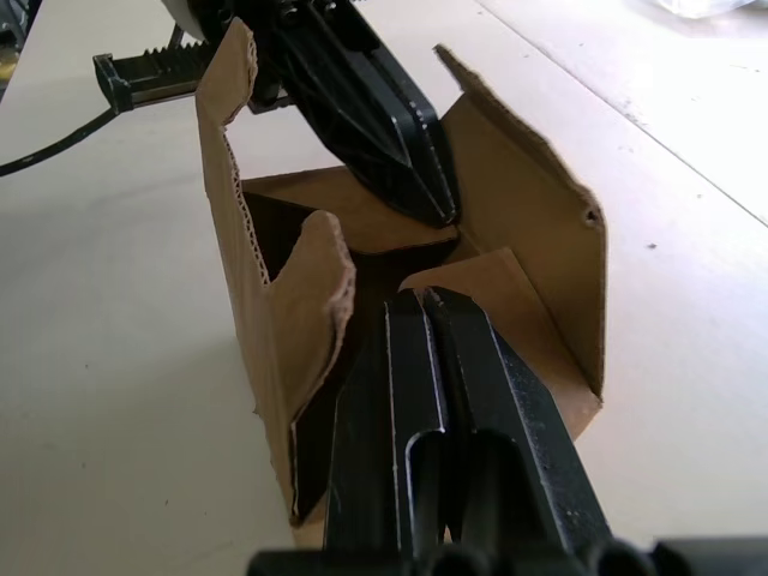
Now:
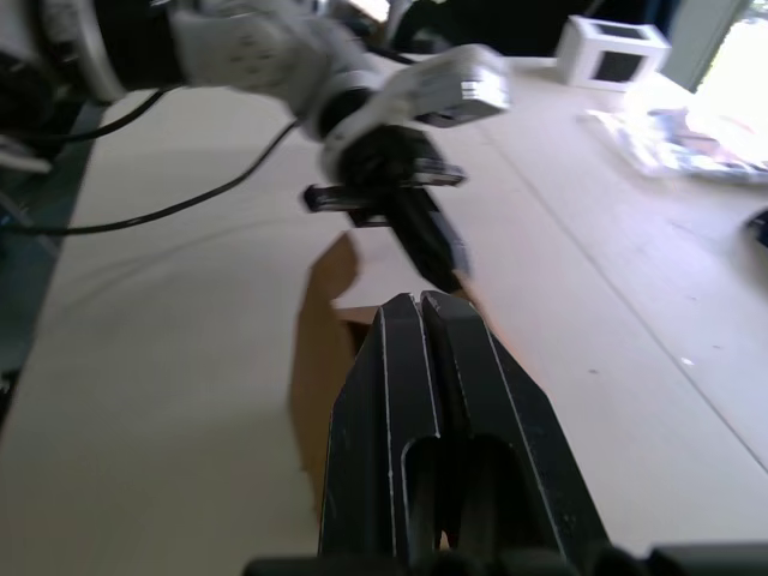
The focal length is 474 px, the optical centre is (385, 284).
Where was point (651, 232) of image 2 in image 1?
[703, 78]
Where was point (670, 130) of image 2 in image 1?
out of view
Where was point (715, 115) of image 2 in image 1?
out of view
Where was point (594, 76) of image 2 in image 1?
out of view
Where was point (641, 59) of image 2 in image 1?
out of view
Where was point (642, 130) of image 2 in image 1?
out of view
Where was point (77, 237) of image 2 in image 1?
out of view
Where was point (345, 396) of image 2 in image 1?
on the gripper
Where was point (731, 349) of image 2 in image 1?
out of view
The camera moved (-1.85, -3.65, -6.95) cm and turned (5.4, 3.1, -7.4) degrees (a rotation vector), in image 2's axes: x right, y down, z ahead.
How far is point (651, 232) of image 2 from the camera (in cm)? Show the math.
In image 1: (703, 78)
Lens distortion: small
Without the rotation = (703, 78) rotated by (-5.4, -3.1, 7.4) degrees = (677, 173)
Parallax in y = 173 − 232 = -59 px
Pixels from centre = 173 − 284 = -111 px
Depth = (focal length × move down − pixels from centre × move ahead) ÷ parallax = (474 × (-3.65) − (-111) × (-6.95)) ÷ (-59) = (-1730.1 − 771.45) ÷ (-59) = -2501.55 ÷ (-59) = 42.4 cm
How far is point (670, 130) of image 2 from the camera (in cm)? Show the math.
In image 1: out of view, so can't triangulate
Depth by eye ≈ 55.4 cm
